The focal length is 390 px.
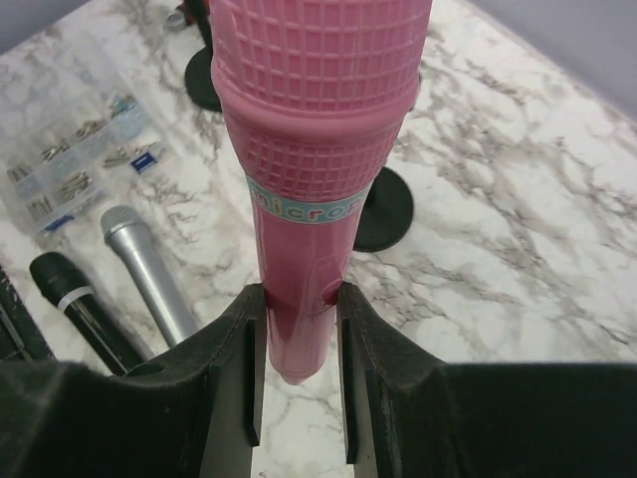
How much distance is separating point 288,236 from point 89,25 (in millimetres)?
681

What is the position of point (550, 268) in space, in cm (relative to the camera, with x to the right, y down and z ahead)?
(25.6, 3.0, 43.2)

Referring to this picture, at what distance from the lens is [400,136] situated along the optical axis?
1.628 feet

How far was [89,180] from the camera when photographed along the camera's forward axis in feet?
1.620

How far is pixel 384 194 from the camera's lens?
45.1 cm

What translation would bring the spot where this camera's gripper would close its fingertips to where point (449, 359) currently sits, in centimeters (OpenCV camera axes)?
(14.0, 10.5, 25.8)

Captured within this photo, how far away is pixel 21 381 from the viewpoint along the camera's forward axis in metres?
0.033

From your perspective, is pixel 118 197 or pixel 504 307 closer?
pixel 504 307

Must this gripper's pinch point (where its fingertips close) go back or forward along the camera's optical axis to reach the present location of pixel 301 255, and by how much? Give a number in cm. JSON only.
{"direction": "back", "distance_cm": 4.0}

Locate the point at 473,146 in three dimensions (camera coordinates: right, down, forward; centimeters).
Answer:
(19.0, -11.8, 48.7)

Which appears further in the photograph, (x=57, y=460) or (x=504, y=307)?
(x=504, y=307)

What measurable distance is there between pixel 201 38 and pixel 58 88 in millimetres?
216

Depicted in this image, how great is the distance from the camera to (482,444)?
30 mm

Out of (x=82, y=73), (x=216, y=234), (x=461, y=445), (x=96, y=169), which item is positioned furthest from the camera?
(x=82, y=73)

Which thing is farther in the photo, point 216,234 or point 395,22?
point 216,234

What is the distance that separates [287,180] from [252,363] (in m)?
0.046

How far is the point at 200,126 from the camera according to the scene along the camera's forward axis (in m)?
0.518

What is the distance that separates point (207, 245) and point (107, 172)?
0.171 meters

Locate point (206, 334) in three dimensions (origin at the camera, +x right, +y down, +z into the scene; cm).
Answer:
(-2.7, 2.2, 9.3)

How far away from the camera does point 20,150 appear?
0.517 meters

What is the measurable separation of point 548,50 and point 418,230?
1.051 ft

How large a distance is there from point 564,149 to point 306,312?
48.0cm

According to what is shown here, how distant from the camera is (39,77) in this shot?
0.560 meters

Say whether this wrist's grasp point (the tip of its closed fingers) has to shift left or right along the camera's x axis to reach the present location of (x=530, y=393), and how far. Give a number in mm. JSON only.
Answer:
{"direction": "right", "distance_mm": 23}

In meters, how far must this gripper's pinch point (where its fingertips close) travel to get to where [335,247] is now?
0.045

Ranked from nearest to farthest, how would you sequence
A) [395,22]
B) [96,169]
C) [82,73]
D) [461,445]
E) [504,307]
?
[461,445] < [395,22] < [504,307] < [96,169] < [82,73]

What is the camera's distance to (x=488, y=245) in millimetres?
445
